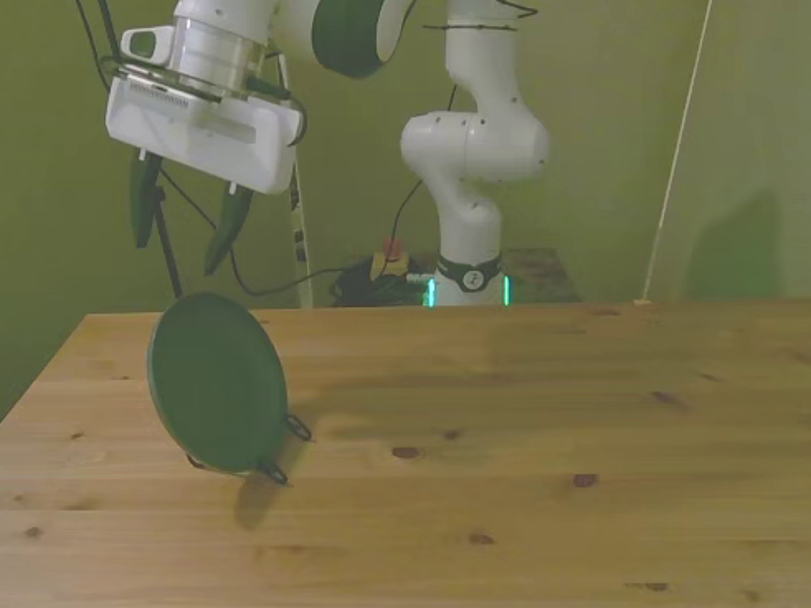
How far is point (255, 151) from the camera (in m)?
0.591
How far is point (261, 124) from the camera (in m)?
0.583
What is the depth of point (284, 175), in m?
0.607
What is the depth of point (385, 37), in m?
0.608
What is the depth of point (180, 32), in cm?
56.4
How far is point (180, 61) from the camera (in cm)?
56.9
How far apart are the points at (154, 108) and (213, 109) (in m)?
0.065
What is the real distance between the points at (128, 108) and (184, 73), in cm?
9.3
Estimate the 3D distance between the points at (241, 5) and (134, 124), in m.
0.160
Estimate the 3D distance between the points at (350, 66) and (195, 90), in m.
0.150
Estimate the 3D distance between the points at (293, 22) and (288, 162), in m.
0.137
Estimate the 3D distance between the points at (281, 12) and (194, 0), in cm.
9.2
